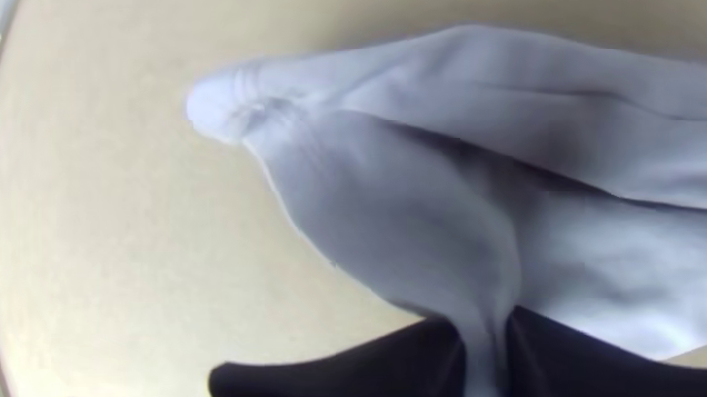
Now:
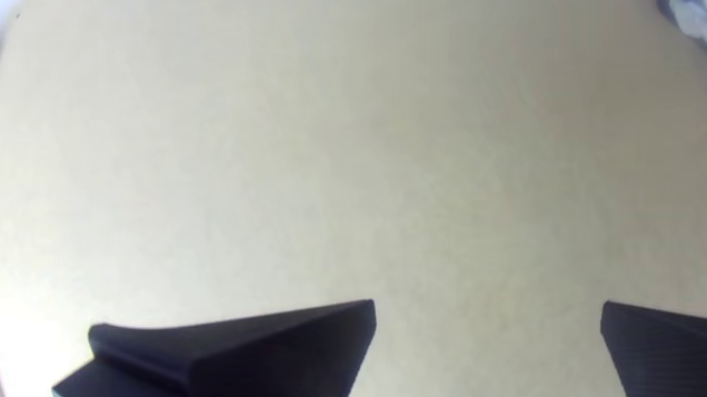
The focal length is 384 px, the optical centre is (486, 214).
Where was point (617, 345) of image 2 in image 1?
on the gripper
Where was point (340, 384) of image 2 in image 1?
on the gripper
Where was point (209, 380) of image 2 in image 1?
on the gripper
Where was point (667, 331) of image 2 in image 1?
on the gripper
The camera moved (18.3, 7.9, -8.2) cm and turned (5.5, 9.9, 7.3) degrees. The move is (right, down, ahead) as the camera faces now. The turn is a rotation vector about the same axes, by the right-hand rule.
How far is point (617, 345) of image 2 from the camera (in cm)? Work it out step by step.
In image 1: it moves with the camera, so can't triangulate
Estimated depth ≈ 10.1 cm
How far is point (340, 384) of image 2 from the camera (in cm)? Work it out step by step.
In image 1: it moves with the camera, so can't triangulate
Estimated depth ≈ 8.6 cm
